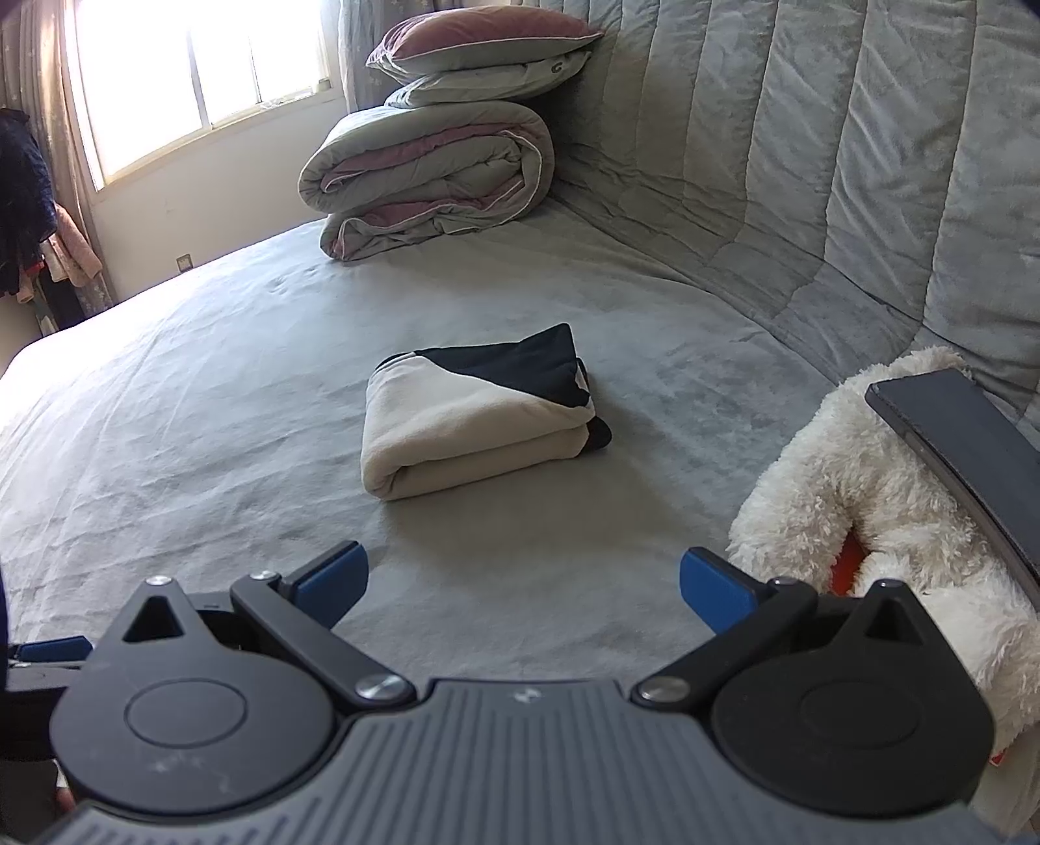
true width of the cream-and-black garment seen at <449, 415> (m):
0.18
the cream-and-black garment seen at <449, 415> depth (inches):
14
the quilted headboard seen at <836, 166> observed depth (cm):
36
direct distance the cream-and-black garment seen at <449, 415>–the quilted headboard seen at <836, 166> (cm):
45
